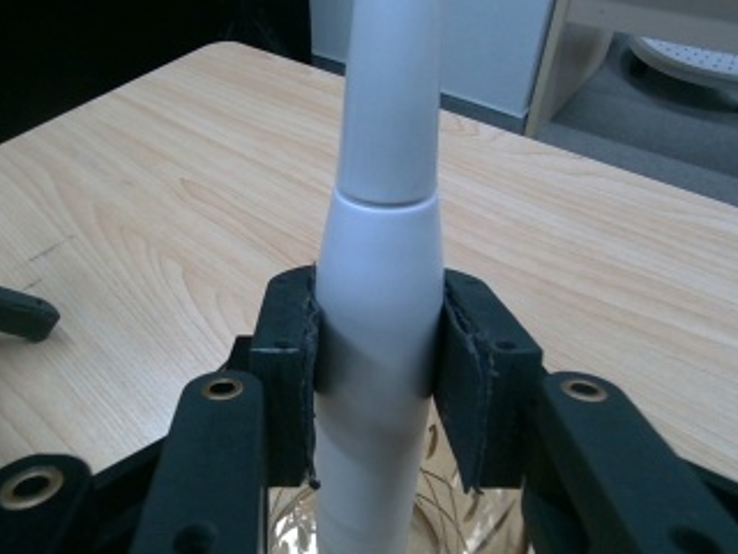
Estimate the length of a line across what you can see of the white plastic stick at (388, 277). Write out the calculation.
True size: about 2.2 cm
Opposite edges: (317, 277), (441, 277)
Apparent size = 441 - 317 = 124 px
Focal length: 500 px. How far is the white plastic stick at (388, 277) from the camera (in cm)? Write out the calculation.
Distance = focal length * true size / apparent size = 500 * 2.2 / 124 = 8.9 cm
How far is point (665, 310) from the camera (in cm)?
25.2
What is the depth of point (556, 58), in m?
1.233
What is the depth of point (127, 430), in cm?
22.3
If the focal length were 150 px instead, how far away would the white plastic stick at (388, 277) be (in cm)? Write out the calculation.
Distance = focal length * true size / apparent size = 150 * 2.2 / 124 = 2.7 cm
